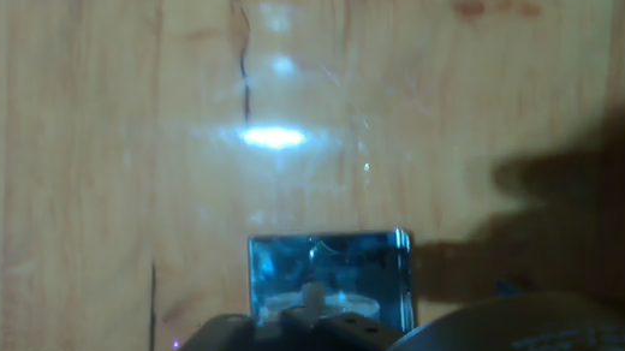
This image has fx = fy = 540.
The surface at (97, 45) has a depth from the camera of 0.355 metres.
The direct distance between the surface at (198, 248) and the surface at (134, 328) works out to 0.069 metres.
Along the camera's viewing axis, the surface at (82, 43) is 0.356 metres out.
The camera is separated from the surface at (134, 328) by 0.358 metres.
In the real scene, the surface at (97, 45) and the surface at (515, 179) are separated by 0.277 metres, point to point.
